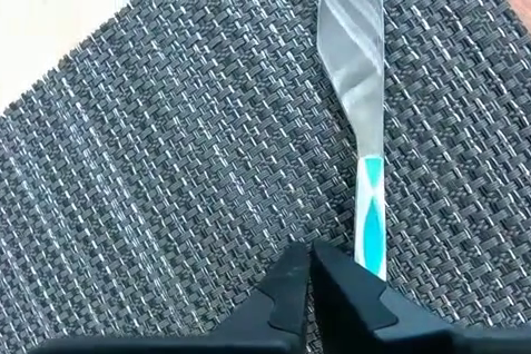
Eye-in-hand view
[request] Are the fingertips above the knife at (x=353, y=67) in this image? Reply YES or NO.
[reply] NO
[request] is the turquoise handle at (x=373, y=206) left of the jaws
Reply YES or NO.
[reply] NO
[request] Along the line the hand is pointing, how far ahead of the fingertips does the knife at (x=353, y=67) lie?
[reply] 0.6 inches
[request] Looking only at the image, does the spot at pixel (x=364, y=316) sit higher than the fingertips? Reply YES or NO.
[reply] NO
